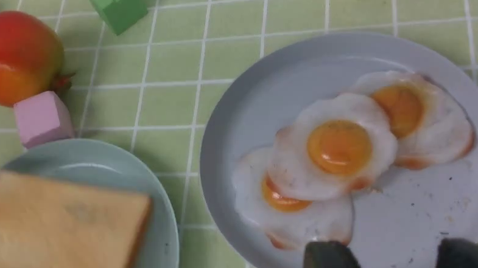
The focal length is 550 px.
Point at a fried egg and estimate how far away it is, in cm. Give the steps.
Position in the image: (428, 119)
Edge pixels: (387, 72), (445, 162)
Size in pixels = √((445 − 387)² + (162 − 72)²) = 107 px
Actual size ≈ 7.5 cm
Distance = focal length × actual size ÷ size in pixels = 550 × 7.5 ÷ 107 = 38.6 cm
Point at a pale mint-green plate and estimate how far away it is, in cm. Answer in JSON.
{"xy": [87, 161], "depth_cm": 42.8}
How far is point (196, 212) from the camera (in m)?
0.389
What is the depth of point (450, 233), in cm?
33.1
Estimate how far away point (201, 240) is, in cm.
37.9
